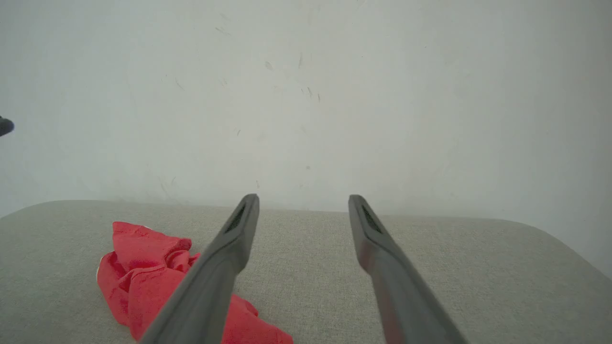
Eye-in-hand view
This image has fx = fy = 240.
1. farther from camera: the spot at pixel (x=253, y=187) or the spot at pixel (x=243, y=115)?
spot at pixel (x=253, y=187)
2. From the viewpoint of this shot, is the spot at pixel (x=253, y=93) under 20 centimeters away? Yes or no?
no
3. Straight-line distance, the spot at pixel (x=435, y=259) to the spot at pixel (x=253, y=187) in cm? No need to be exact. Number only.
41
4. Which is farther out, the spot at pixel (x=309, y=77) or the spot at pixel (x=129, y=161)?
spot at pixel (x=129, y=161)
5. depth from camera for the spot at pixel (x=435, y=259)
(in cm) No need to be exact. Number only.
30
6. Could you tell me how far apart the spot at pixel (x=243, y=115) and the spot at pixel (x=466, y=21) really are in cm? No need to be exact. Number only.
43
